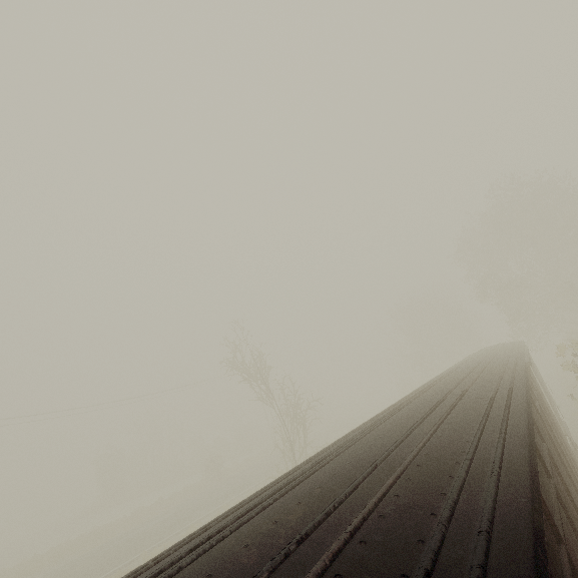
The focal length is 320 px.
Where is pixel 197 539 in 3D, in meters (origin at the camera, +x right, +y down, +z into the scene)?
(-0.86, 2.40, 3.17)

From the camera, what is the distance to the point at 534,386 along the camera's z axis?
876 cm

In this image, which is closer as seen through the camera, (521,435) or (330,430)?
(521,435)

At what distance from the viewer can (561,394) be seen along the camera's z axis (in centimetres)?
2515

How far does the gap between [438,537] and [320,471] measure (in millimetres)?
2003

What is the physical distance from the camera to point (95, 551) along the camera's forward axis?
23072 millimetres

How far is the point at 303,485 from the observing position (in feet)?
11.3

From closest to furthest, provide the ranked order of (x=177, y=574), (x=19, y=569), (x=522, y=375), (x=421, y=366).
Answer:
(x=177, y=574)
(x=522, y=375)
(x=19, y=569)
(x=421, y=366)

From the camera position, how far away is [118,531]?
2706 centimetres

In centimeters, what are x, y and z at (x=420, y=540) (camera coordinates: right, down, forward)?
(82, 156, 201)

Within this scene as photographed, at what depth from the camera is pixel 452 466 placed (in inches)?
118

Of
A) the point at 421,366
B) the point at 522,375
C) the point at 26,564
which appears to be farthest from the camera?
the point at 421,366

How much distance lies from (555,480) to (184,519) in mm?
26732

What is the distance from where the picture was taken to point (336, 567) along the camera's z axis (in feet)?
6.22

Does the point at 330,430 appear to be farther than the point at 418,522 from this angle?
Yes

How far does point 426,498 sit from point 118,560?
25.3 meters

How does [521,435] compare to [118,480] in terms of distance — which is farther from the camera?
[118,480]

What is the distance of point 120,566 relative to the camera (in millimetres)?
19077

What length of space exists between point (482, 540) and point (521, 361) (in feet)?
33.9
